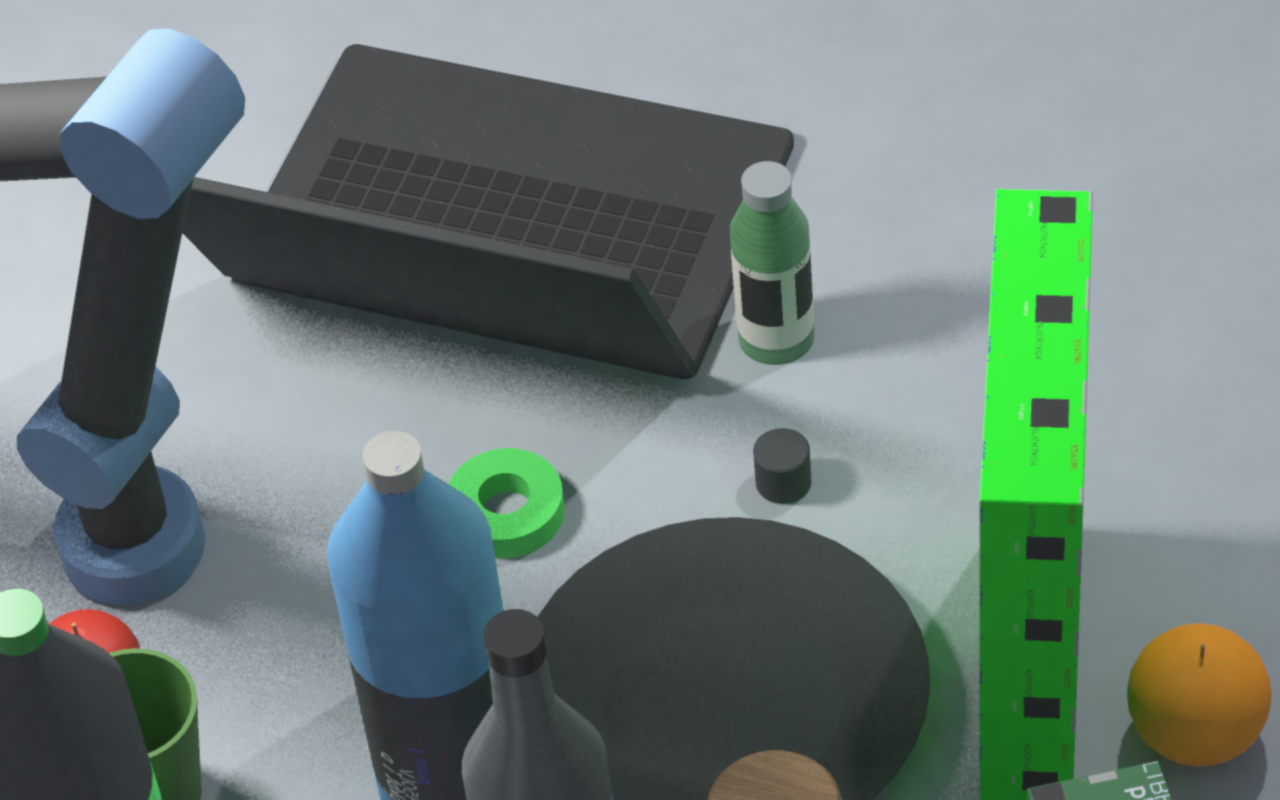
1. Is the bottle near (772, 268) less than 5 ft out from the lens?
No
2. Determine the distance from the plate near (738, 657) to the bottle near (772, 268). Reply in plain English.
The plate near (738, 657) and the bottle near (772, 268) sit about 0.8 ft from each other.
3. the depth at the plate near (738, 657)? Reply in plain English.
The distance between the lens and the plate near (738, 657) is 7.2 ft.
4. I'd like the distance from the camera to the point at (1167, 292). Reply in plain English.
Looking through the camera, the point at (1167, 292) is about 7.7 ft away.
5. How far away from the viewer does the point at (719, 655) sit? Reply in plain English.
The range from the camera to the point at (719, 655) is 7.2 ft.
6. How far is the point at (567, 627) from me, looking through this camera? Reply in plain English.
The image puts the point at (567, 627) at a depth of 7.2 ft.
7. Measured from the camera, is the point at (175, 179) farther than the point at (484, 319)?
No
